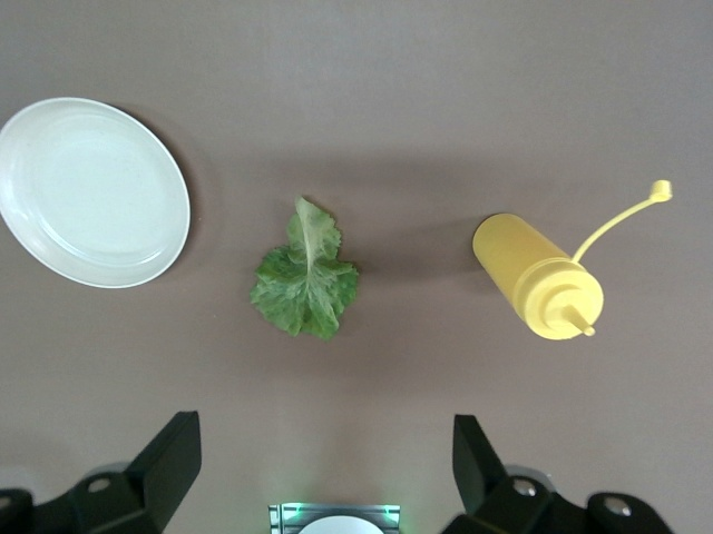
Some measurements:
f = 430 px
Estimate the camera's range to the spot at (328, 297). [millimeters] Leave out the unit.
492

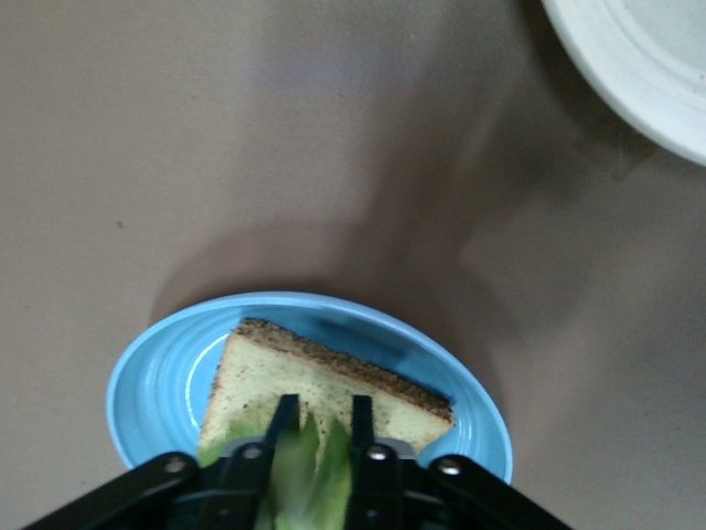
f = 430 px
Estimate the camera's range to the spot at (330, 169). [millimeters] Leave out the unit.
161

